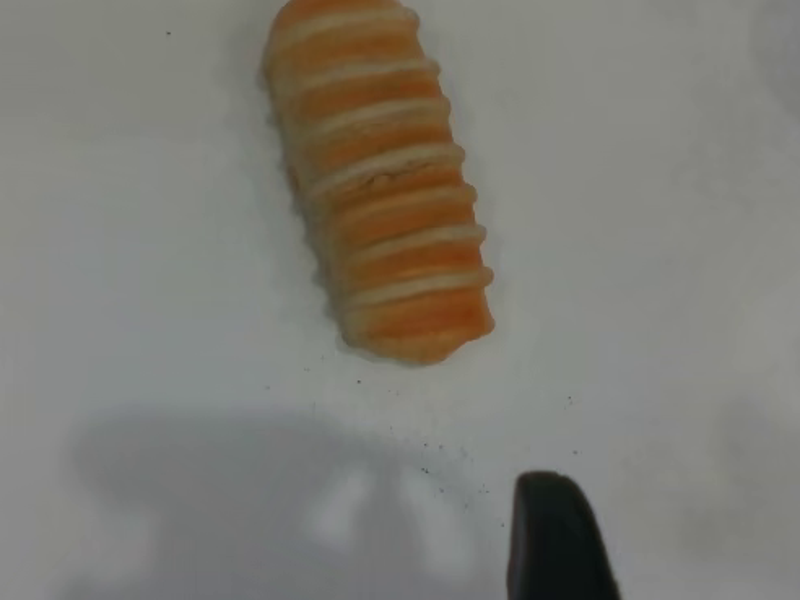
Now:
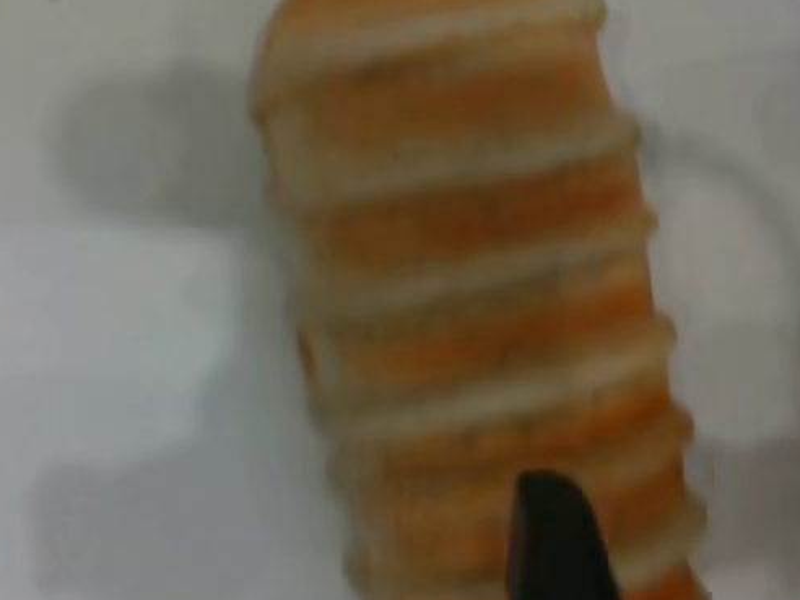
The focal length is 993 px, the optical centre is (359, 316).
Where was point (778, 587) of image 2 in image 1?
[536, 337]
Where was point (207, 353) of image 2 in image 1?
[253, 233]
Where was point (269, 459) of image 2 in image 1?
[285, 281]
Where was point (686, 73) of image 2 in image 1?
[467, 104]
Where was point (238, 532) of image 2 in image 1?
[272, 315]
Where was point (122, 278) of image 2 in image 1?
[213, 200]
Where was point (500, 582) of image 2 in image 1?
on the gripper
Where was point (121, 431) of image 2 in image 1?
[215, 269]
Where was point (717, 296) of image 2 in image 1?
[492, 202]
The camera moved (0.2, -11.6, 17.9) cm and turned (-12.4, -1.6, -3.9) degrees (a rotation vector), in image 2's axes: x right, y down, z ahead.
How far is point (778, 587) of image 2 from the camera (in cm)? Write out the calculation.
Same point in image 1: (536, 337)
Lens distortion: small
With the camera's turn undone = (536, 337) rotated by (12.4, 1.6, 3.9) degrees = (574, 133)
Parallax in y = 133 - 587 = -454 px
Pixels from centre = 133 - 316 = -183 px
Depth = (focal length · move down - pixels from centre · move ahead) / parallax = (993 · (-11.6) - (-183) · 17.9) / (-454) = (-11518.8 - (-3275.7)) / (-454) = -8243.1 / (-454) = 18.2 cm
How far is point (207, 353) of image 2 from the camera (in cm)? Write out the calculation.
Same point in image 1: (253, 233)
Lens distortion: small
With the camera's turn undone = (253, 233) rotated by (12.4, 1.6, 3.9) degrees = (291, 3)
Parallax in y = 3 - 353 = -350 px
Pixels from centre = 3 - 316 = -313 px
Depth = (focal length · move down - pixels from centre · move ahead) / parallax = (993 · (-11.6) - (-313) · 17.9) / (-350) = (-11518.8 - (-5602.7)) / (-350) = -5916.1 / (-350) = 16.9 cm
